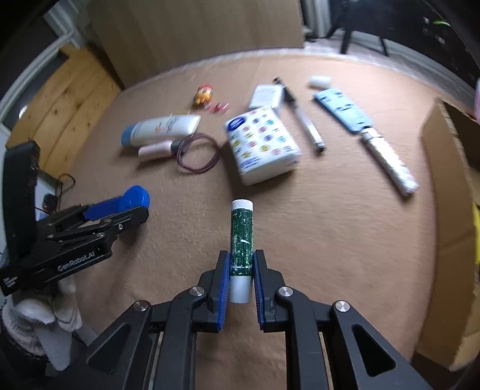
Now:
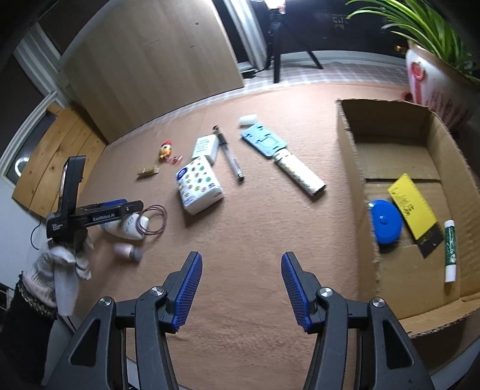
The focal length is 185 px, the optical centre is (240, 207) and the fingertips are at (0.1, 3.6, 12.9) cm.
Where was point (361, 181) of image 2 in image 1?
[471, 201]
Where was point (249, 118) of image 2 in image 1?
[323, 79]
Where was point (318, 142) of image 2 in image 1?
[402, 132]
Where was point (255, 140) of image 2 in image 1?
[334, 106]
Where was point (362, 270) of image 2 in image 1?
[436, 295]
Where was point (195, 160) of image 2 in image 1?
[257, 111]
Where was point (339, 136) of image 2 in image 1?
[423, 134]
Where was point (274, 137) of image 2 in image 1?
[359, 110]
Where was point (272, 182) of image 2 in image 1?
[359, 165]
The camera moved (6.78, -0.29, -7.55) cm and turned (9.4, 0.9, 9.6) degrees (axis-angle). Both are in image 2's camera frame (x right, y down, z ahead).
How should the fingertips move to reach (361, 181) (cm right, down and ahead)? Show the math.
Same point in image 1: (471, 201)
Lens distortion: too large to triangulate
Depth ≈ 13.1 cm
Right of the camera ≈ 10.2 cm
Down from the camera ≈ -2.2 cm
Offset = (right, down, depth) - fingertips = (10.2, -2.2, 13.1) - (0.1, 3.6, 12.9) = (10.1, -5.8, 0.2) cm
Between the fingers? no
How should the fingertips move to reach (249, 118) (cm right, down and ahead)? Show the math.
Same point in image 1: (323, 79)
Lens distortion: too large to triangulate
Depth ≈ 29.8 cm
Right of the camera ≈ 1.5 cm
Down from the camera ≈ -15.7 cm
Offset = (right, down, depth) - fingertips = (1.5, -15.7, 29.8) - (0.1, 3.6, 12.9) = (1.4, -19.3, 16.9) cm
Between the fingers? no
